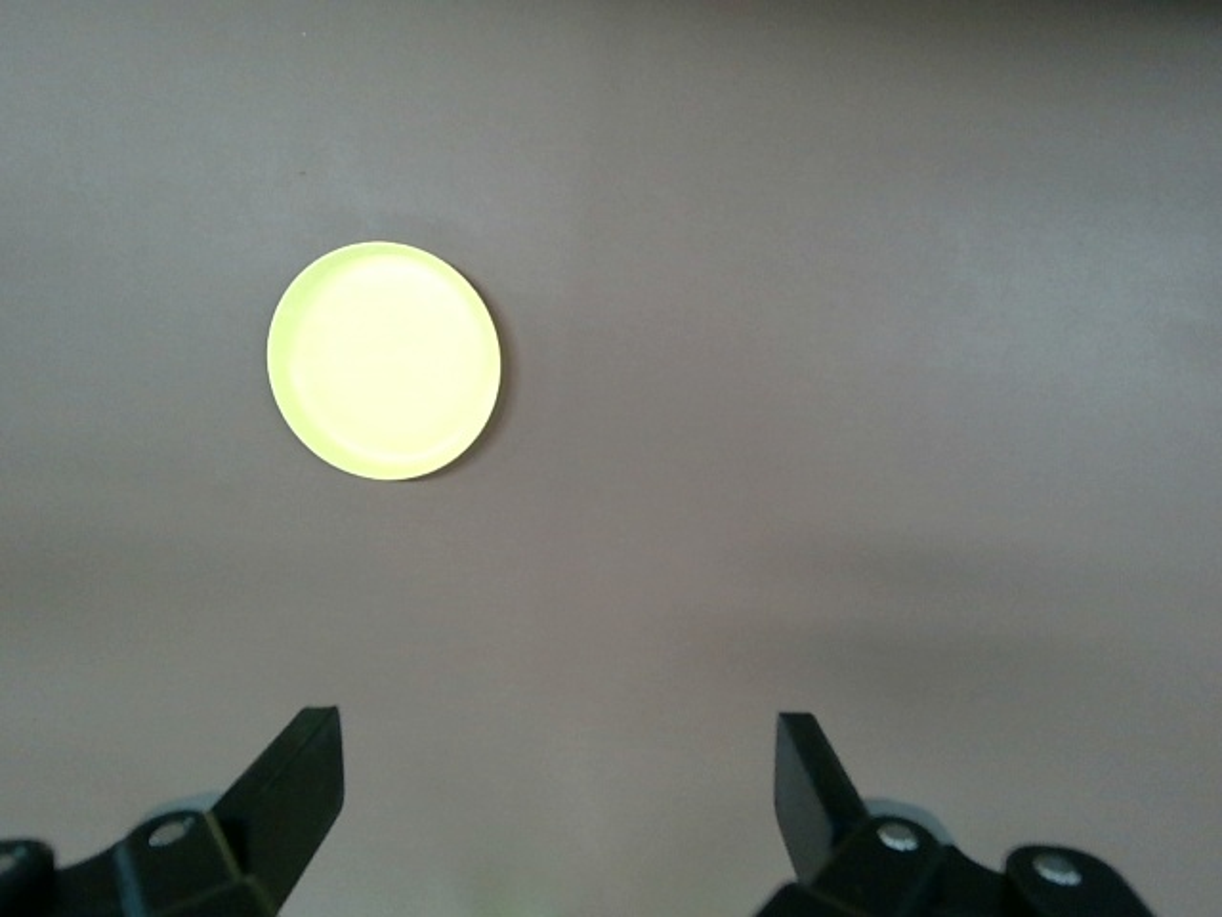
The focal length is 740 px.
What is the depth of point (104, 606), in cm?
63.6
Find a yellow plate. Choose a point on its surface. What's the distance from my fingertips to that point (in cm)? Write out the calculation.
Where the fingertips would meet: pixel (567, 730), depth ≈ 16.4 cm
Yellow plate: pixel (384, 348), depth ≈ 59.1 cm
Forward = object depth − fingertip depth = 59.1 − 16.4 = 42.7 cm
Right of the fingertips ≈ -17.4 cm
Down from the fingertips ≈ -15.0 cm
Straight-line distance = √(forward² + right² + down²) = √(42.7² + (-17.4)² + (-15.0)²) = 48.5 cm
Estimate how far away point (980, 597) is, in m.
0.608
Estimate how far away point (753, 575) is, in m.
0.612
